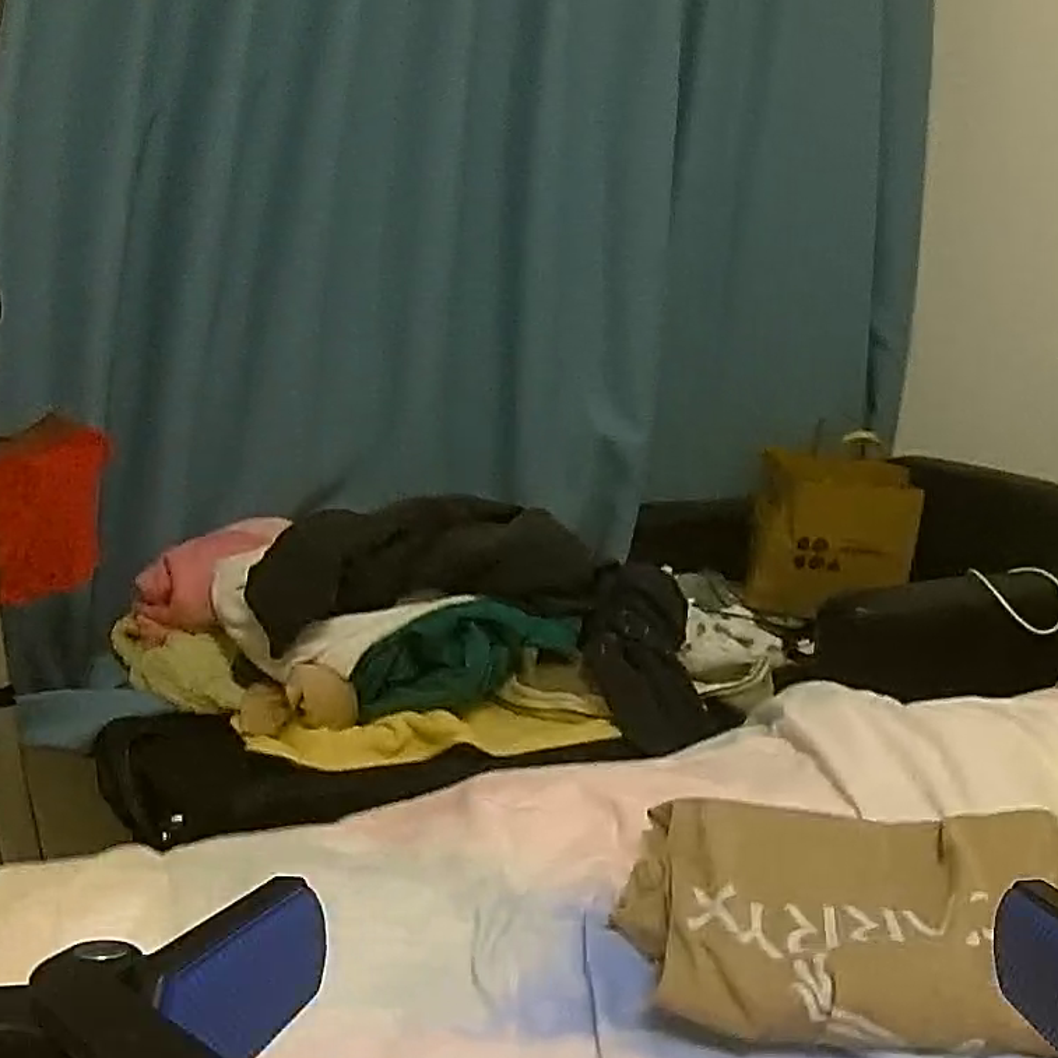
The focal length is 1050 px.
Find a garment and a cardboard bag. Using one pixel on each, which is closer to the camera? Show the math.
Garment: at (780, 930), depth ≈ 53.3 cm
Cardboard bag: at (835, 526), depth ≈ 173.6 cm
Comparison: 53.3 < 173.6
Closer: garment
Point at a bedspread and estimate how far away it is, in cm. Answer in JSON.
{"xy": [478, 1023], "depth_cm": 48.3}
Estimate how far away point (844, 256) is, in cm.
196.1
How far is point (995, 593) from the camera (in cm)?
139.0
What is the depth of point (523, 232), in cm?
157.1
